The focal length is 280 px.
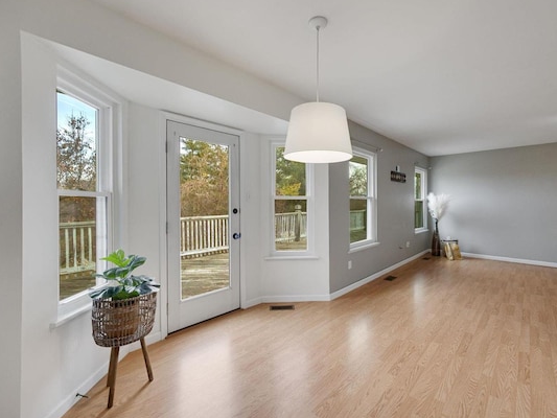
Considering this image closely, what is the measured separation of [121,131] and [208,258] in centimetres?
150

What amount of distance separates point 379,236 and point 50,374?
4.38 meters

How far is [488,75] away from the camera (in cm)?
257

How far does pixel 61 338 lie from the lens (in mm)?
1812

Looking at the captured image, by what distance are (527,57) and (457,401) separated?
266 centimetres

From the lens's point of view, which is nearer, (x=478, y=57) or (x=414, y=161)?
(x=478, y=57)

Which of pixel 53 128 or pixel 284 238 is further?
pixel 284 238

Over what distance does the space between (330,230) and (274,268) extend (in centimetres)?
88

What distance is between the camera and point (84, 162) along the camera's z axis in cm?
217

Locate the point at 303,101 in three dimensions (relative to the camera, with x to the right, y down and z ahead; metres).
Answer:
(0.30, -1.26, 3.33)

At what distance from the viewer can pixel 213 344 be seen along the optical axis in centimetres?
262

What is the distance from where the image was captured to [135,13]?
6.03 feet

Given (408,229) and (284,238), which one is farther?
(408,229)

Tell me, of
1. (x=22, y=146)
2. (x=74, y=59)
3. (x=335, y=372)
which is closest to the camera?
(x=22, y=146)

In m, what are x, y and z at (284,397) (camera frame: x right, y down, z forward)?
(0.05, 1.23, 1.86)

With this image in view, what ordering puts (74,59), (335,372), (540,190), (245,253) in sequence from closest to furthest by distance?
(74,59) < (335,372) < (245,253) < (540,190)

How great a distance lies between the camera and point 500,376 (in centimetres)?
198

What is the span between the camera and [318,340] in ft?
8.64

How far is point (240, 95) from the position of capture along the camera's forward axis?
2.58 meters

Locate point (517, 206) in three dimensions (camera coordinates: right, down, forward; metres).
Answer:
(4.97, -0.05, 5.66)

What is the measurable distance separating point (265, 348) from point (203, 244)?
1.25m

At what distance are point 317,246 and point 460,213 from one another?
4640 mm

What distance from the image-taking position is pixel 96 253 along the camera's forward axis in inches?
89.7
